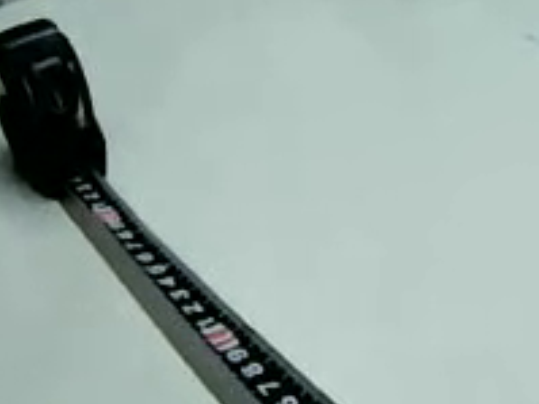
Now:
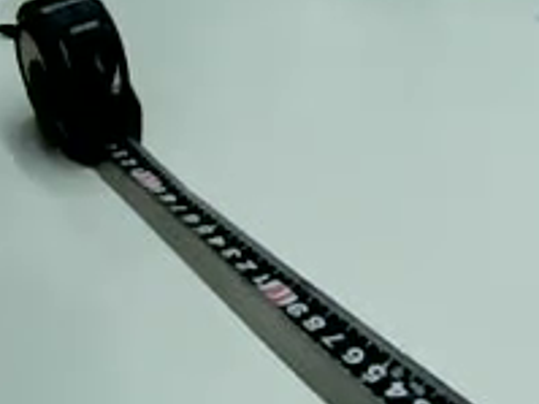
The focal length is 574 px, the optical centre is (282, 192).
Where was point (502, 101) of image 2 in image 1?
[475, 129]
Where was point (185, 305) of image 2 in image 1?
[134, 344]
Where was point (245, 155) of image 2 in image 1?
[205, 189]
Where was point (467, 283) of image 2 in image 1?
[416, 327]
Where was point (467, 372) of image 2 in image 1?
out of view
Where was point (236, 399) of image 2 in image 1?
out of view
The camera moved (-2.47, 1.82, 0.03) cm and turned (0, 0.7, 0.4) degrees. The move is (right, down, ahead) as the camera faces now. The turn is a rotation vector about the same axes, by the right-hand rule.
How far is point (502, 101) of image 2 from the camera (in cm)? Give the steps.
Same point in image 1: (475, 129)
Lens distortion: too large to triangulate
Depth ≈ 35.7 cm
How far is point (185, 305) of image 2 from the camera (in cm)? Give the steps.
Same point in image 1: (134, 344)
Lens distortion: too large to triangulate
Depth ≈ 22.6 cm
